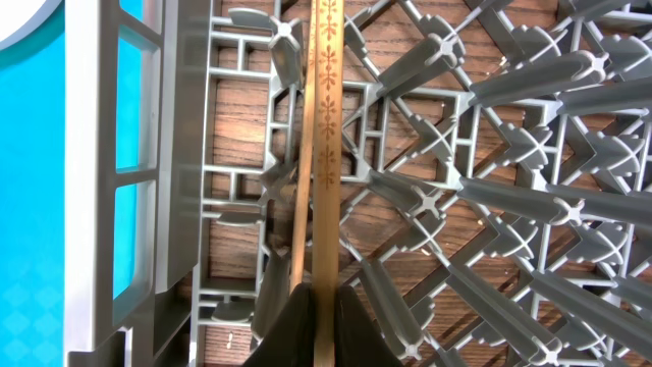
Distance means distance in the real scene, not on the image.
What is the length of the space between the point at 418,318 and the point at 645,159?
0.524ft

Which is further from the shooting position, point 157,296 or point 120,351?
point 157,296

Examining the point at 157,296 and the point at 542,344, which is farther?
the point at 157,296

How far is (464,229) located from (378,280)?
3.03 inches

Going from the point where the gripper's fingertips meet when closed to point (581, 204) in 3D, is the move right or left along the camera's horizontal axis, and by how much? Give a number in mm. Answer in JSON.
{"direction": "right", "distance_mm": 89}

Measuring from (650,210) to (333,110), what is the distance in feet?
0.467

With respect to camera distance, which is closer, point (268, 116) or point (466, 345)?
point (268, 116)

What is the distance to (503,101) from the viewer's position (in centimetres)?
16.2

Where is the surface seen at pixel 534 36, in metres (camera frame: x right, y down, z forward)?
(0.109, -0.075, 0.169)

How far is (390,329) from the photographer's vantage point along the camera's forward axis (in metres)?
0.126

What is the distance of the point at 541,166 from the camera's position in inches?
7.10

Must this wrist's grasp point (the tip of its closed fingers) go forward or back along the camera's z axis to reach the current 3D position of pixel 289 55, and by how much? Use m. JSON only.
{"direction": "forward", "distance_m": 0.021}

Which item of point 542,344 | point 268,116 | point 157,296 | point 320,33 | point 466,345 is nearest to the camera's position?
point 320,33

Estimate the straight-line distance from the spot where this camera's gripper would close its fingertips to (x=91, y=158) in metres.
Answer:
0.080

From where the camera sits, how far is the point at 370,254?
20.5 centimetres

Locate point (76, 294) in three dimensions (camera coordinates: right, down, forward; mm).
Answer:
(-75, 34, 100)

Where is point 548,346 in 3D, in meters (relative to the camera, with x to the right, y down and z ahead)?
(0.082, 0.060, 0.119)

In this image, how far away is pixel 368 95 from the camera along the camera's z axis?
0.594 feet

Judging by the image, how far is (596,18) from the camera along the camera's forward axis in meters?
0.179

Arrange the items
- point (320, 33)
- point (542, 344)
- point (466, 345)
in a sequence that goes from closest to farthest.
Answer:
1. point (320, 33)
2. point (542, 344)
3. point (466, 345)

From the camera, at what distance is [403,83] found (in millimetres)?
164

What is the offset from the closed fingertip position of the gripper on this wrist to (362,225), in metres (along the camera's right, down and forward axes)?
(0.024, -0.008, 0.108)

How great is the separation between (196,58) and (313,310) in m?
0.130

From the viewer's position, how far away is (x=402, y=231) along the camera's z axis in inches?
7.81

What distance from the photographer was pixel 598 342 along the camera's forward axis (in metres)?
0.183

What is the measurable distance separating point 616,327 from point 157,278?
0.203 meters

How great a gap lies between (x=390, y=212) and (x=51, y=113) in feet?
0.677
